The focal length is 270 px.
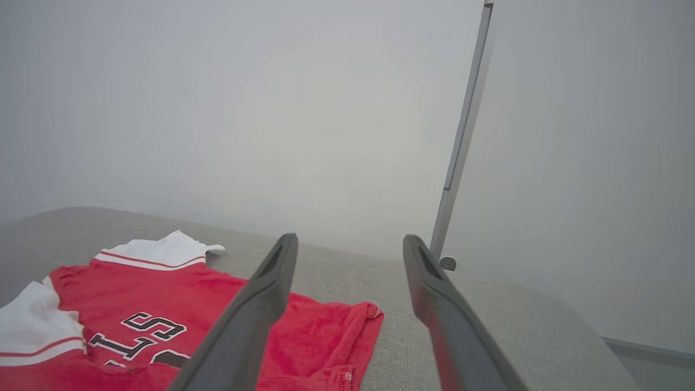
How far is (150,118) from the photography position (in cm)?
69.2

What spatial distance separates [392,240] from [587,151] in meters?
0.470

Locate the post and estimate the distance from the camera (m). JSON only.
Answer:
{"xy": [461, 146], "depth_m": 0.581}

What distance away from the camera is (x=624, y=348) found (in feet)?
2.307

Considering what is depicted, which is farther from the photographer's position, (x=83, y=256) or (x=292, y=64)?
(x=292, y=64)

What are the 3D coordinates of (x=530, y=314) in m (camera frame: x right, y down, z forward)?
(0.263, 0.141, 0.379)

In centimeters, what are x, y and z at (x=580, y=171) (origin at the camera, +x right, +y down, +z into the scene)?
(52.0, -9.9, 58.4)

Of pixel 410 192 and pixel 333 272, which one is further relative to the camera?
pixel 410 192

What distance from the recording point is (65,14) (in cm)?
63.1

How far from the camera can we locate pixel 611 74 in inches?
20.00

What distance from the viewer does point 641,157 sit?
547 millimetres

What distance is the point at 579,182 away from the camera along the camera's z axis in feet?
1.942

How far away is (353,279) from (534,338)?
245 mm

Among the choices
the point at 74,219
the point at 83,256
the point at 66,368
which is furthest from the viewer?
the point at 74,219

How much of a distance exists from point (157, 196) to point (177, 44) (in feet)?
1.372

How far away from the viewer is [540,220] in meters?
0.640

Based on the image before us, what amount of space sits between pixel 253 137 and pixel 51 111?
66.5 centimetres

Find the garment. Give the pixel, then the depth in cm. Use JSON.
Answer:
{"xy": [135, 304], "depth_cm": 30.5}

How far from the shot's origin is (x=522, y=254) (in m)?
0.681
